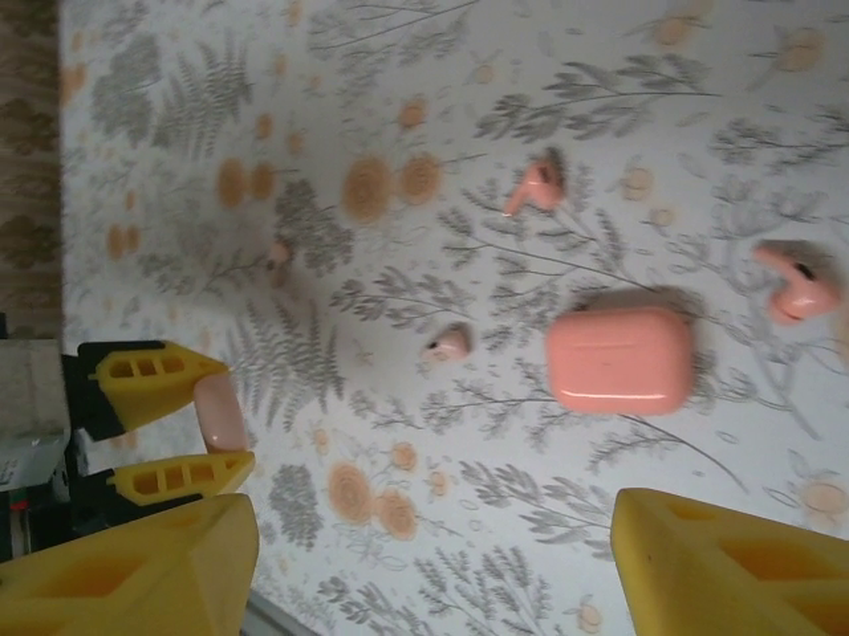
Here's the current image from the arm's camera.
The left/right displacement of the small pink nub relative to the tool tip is 12 millimetres right.
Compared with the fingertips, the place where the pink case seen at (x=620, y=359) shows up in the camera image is higher.
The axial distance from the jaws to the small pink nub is 172 millimetres.
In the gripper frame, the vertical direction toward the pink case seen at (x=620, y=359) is down.
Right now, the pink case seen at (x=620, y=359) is 141 millimetres from the gripper tips.
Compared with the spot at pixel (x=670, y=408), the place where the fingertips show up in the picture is lower.
